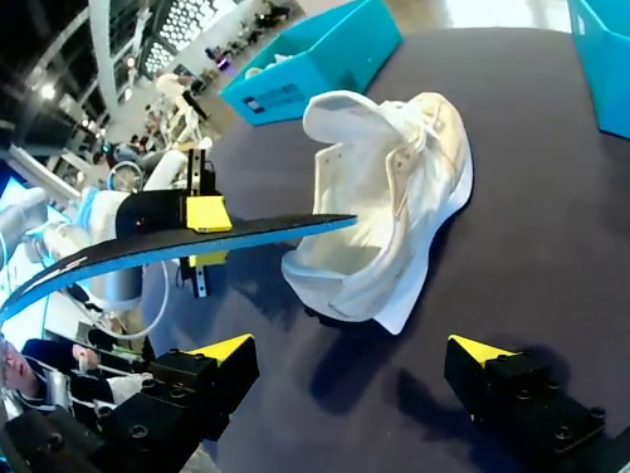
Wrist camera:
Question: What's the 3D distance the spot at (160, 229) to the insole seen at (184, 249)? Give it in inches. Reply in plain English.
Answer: That's roughly 5.2 inches.

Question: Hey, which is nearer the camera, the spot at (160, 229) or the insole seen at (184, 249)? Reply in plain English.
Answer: The insole seen at (184, 249) is the nearer one.

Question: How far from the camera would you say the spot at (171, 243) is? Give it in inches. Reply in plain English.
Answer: Looks like 4.8 inches.

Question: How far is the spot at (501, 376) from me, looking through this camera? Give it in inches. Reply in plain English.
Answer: It's about 2.3 inches away.

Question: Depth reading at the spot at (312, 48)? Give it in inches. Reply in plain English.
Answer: I'd estimate 13.7 inches.

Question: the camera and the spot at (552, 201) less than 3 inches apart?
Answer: no

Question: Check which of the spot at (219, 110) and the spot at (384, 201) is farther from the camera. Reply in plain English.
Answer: I think the spot at (219, 110).

